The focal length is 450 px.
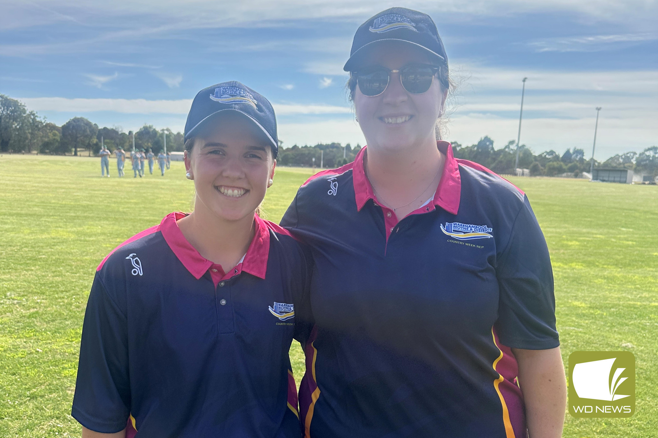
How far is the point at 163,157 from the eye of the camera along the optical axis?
129 feet

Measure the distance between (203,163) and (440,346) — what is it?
1397mm

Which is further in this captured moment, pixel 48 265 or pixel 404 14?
pixel 48 265

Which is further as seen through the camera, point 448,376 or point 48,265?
point 48,265

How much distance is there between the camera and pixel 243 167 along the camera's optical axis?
2.18 metres

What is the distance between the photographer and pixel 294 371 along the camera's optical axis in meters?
4.46

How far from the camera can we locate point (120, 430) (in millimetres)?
2023

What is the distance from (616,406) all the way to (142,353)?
166 inches

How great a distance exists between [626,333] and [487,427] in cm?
505

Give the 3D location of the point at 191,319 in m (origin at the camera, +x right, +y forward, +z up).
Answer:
(-0.61, 2.00, -0.45)

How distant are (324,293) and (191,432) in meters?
0.85

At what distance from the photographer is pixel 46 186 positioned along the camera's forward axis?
21047mm

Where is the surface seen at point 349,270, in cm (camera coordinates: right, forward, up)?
(10, 214, -25)

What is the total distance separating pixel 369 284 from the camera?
206 centimetres

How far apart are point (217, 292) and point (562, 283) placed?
811 cm

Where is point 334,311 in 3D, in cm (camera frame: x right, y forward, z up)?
(3, 215, -44)

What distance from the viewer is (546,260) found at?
204 centimetres

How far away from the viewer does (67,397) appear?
12.3 ft

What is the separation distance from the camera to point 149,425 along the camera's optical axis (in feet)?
6.57

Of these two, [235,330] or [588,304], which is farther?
[588,304]

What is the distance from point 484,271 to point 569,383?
3.35m
